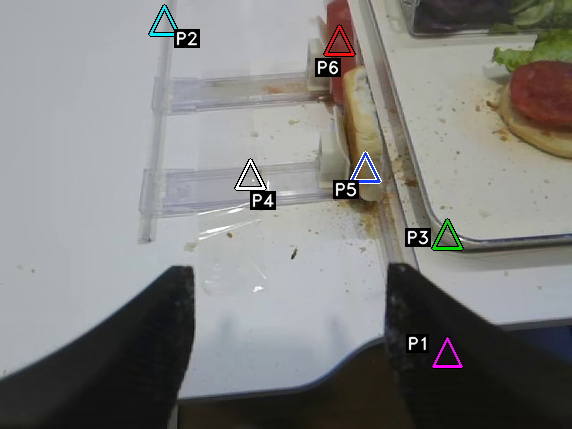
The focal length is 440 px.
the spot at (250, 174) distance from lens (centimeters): 33.6
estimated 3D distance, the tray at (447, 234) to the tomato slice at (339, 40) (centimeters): 15.8
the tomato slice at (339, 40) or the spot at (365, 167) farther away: tomato slice at (339, 40)
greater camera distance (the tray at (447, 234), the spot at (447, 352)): tray at (447, 234)
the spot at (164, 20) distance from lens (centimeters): 44.5
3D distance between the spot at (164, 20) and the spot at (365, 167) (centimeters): 29.7
